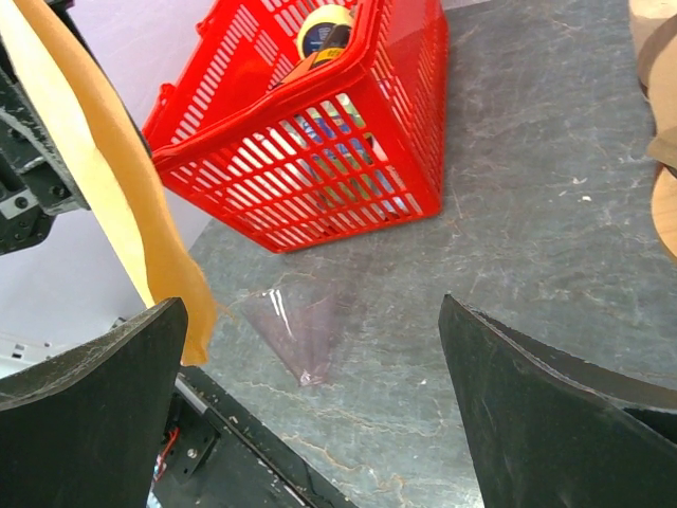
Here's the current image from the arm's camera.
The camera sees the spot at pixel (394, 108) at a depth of 16.7 in.
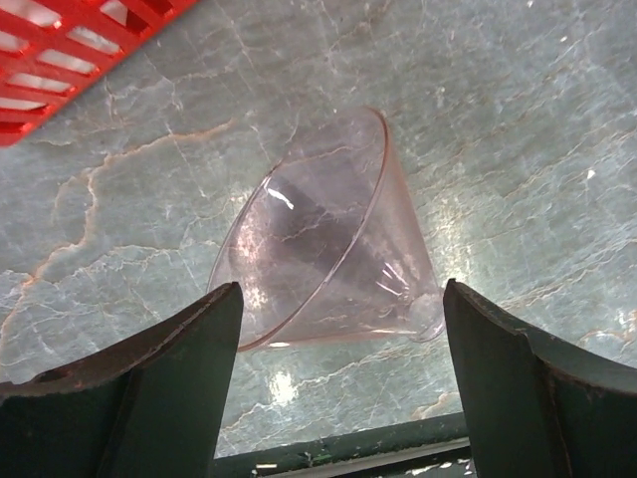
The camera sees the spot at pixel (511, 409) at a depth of 3.4 in.
